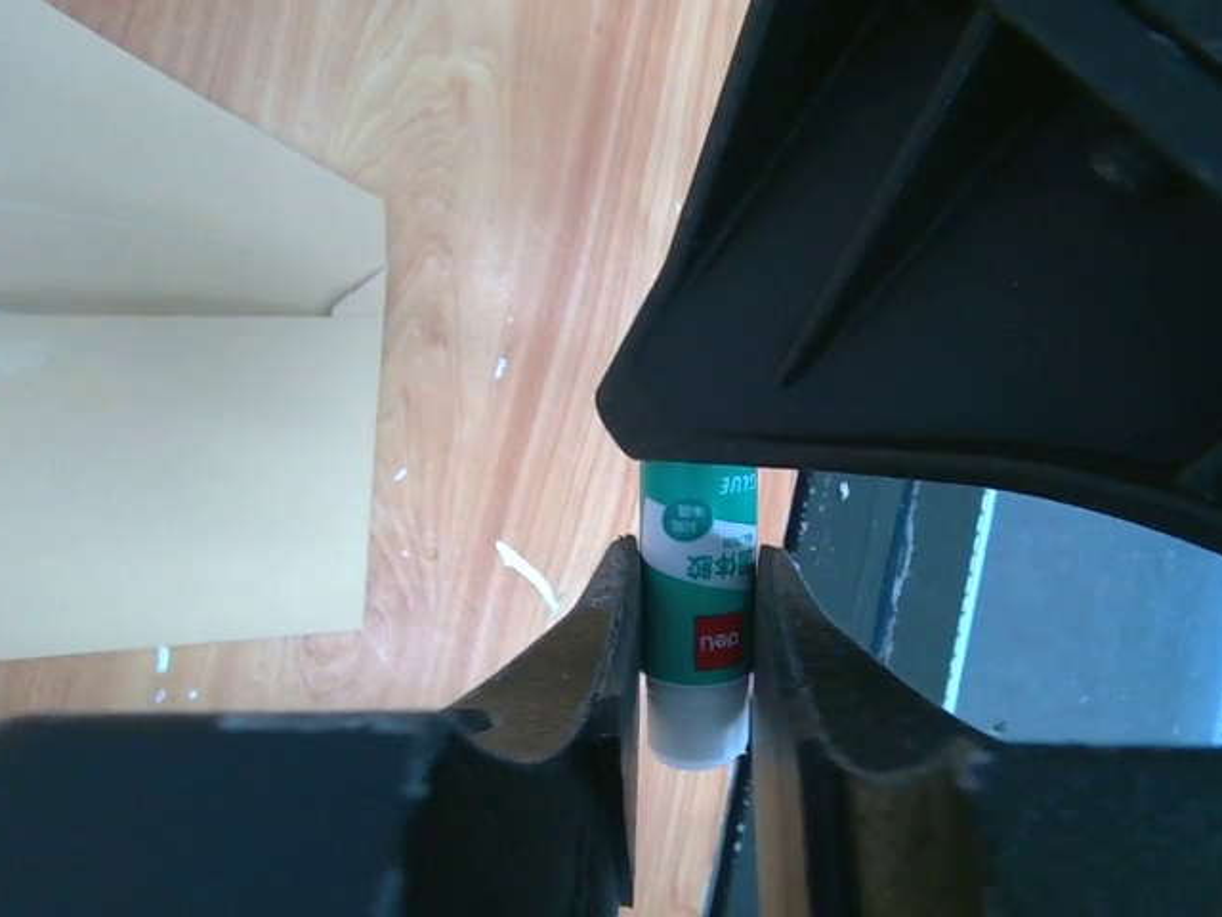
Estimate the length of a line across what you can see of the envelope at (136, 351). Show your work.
Actual span ≈ 15.1 cm
Edge pixels: (136, 60), (136, 646)
Apparent span = 646 − 60 = 586 px
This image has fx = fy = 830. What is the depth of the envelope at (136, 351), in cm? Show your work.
Depth = focal length × actual span ÷ apparent span = 830 × 15.1 ÷ 586 = 21.4 cm
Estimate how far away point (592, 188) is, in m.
0.283
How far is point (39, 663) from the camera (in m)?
0.206
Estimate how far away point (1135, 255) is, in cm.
7.1
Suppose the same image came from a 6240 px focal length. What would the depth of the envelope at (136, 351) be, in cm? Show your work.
Depth = focal length × actual span ÷ apparent span = 6240 × 15.1 ÷ 586 = 160.8 cm
